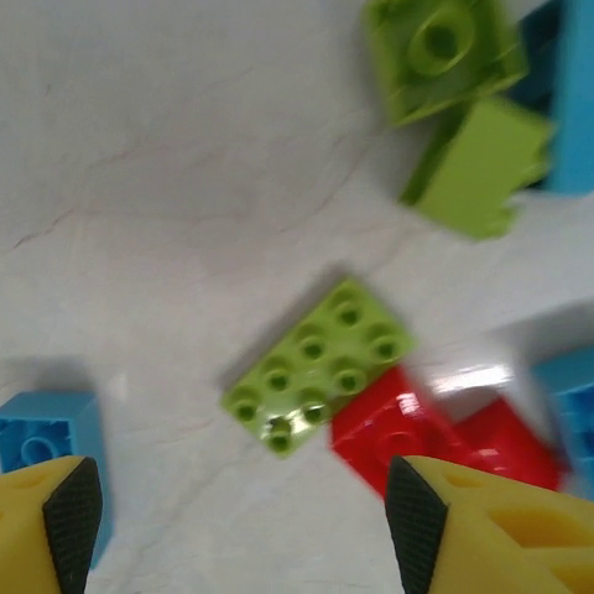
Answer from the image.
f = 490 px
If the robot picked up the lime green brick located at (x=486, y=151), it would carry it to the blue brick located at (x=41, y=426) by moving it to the left in the frame.
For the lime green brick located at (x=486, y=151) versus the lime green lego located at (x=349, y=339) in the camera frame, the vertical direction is up.
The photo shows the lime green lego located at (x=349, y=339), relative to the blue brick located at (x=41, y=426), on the right.
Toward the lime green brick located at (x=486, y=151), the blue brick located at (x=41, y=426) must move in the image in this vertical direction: up.
